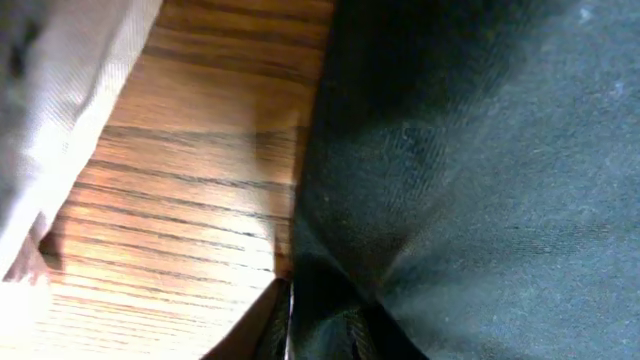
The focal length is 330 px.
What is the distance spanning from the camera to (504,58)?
61 millimetres

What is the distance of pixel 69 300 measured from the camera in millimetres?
110

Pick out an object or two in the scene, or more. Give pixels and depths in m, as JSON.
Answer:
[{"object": "black T-shirt", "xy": [470, 170], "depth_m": 0.073}, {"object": "beige cloth", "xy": [70, 100], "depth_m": 0.055}]

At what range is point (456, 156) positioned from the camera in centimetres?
7.2

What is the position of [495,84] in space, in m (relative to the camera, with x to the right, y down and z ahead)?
(0.034, -0.019, 0.063)

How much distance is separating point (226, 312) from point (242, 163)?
0.193 feet

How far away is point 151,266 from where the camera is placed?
0.323 feet

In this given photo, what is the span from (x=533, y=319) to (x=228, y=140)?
104mm

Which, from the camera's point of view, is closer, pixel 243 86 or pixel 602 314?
pixel 243 86

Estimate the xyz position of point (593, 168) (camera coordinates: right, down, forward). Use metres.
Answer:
(0.060, -0.003, 0.071)

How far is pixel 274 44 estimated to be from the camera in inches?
2.44

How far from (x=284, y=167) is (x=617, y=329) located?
0.113 m

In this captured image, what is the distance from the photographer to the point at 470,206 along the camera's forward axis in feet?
0.258

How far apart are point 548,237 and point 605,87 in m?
0.038

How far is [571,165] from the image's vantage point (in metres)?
0.071

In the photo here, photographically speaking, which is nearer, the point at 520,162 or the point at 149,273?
the point at 520,162

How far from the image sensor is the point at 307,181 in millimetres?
78
